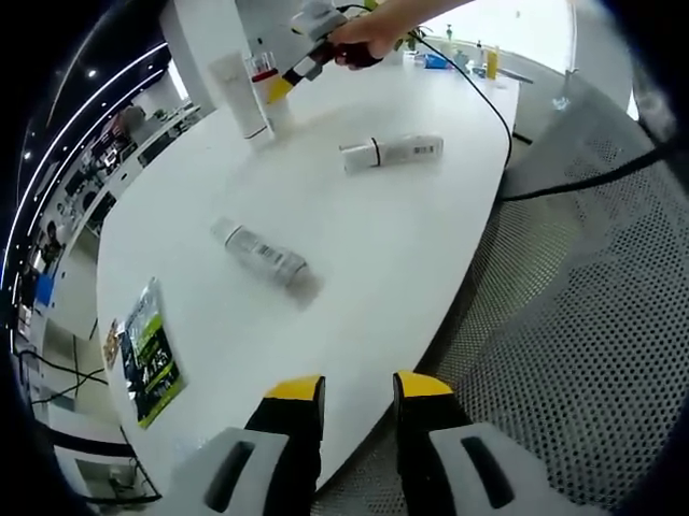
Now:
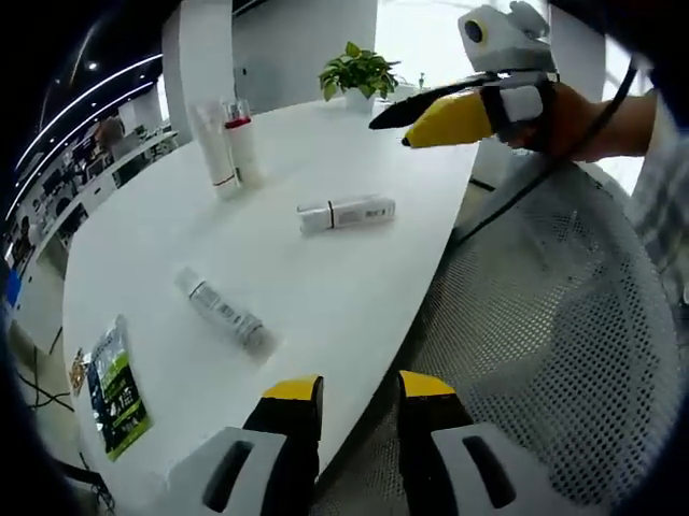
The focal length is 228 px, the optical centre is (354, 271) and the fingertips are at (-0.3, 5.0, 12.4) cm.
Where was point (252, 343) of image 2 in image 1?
[295, 284]
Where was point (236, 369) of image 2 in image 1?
[277, 314]
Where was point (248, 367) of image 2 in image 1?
[290, 311]
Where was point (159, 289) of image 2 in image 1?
[193, 242]
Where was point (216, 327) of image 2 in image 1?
[256, 270]
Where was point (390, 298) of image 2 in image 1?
[446, 235]
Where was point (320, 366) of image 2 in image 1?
[366, 311]
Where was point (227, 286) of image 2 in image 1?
[267, 229]
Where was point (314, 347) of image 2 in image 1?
[364, 288]
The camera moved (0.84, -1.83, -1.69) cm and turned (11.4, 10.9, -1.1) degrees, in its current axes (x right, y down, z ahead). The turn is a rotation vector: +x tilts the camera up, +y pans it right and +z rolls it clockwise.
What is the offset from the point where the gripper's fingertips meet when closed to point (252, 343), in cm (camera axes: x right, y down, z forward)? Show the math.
In image 1: (295, 284)
Lens distortion: too large to triangulate
Depth ≈ 16.3 cm
Right of the camera ≈ -8.2 cm
Down from the camera ≈ 5.8 cm
Offset = (right, down, depth) - fingertips = (-8.2, 5.8, 16.3) - (-0.3, 5.0, 12.4) = (-7.9, 0.8, 3.9) cm
Between the fingers? no
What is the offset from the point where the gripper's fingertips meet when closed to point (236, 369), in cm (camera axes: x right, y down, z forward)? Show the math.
In image 1: (277, 314)
Lens distortion: too large to triangulate
Depth ≈ 16.1 cm
Right of the camera ≈ -10.0 cm
Down from the camera ≈ 8.3 cm
Offset = (right, down, depth) - fingertips = (-10.0, 8.3, 16.1) - (-0.3, 5.0, 12.4) = (-9.7, 3.3, 3.7) cm
Between the fingers? no
